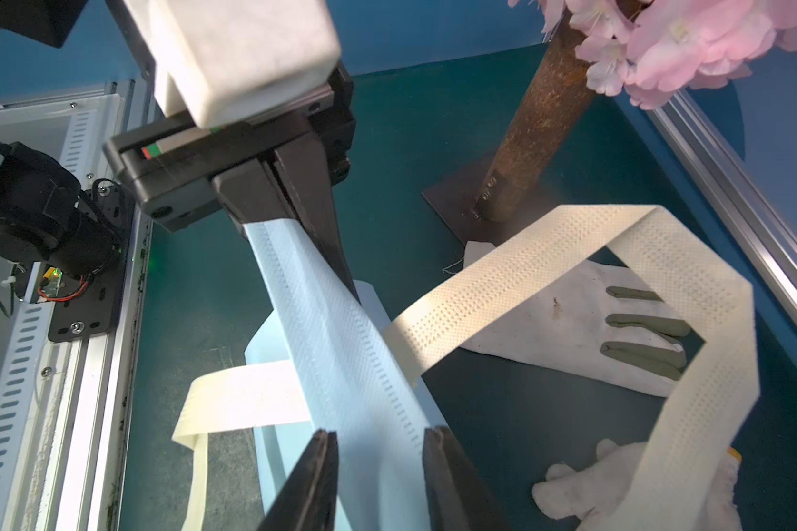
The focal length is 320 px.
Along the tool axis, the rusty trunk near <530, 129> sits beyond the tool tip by 0.259 m.
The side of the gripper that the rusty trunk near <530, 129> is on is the right.
